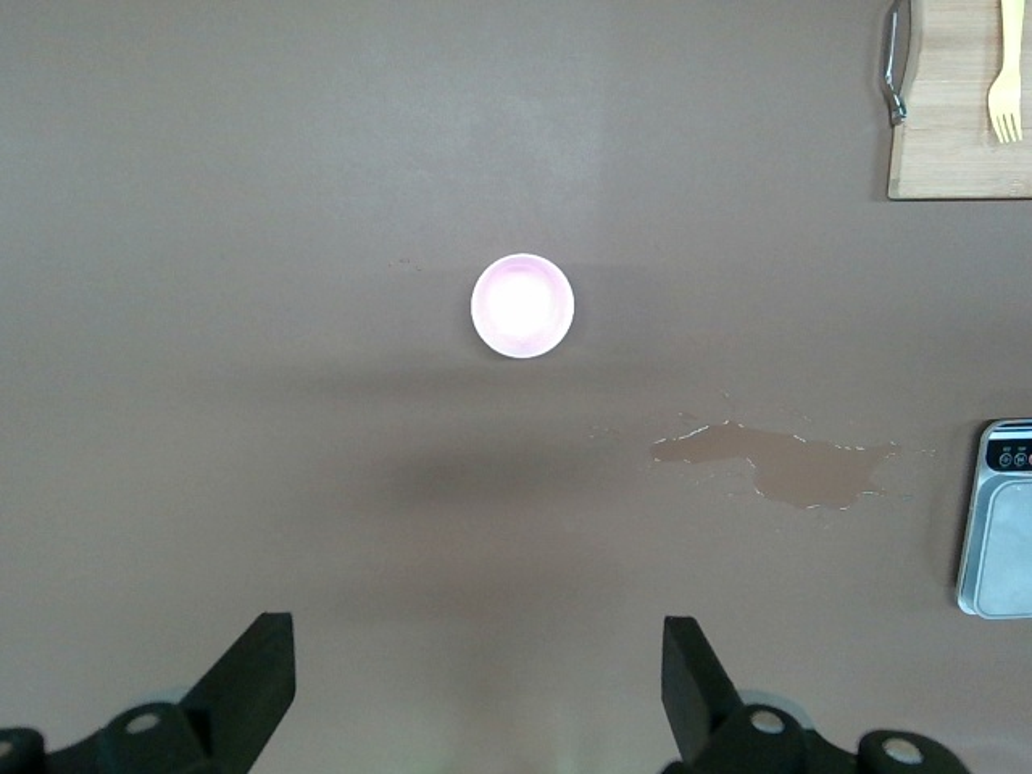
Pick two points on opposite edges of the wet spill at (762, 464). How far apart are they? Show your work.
Actual span ≈ 21.7 cm
Endpoints: (651, 450), (869, 478)
Apparent span = √((869 - 651)² + (478 - 450)²) = 220 px
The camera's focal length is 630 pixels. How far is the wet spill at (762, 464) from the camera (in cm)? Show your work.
Depth = focal length · actual span / apparent span = 630 · 21.7 / 220 = 62.1 cm
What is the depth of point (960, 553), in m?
0.62
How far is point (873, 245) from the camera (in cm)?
54.6
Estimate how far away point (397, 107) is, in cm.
49.9
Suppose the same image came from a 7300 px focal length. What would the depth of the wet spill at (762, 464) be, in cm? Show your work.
Depth = focal length · actual span / apparent span = 7300 · 21.7 / 220 = 720.0 cm
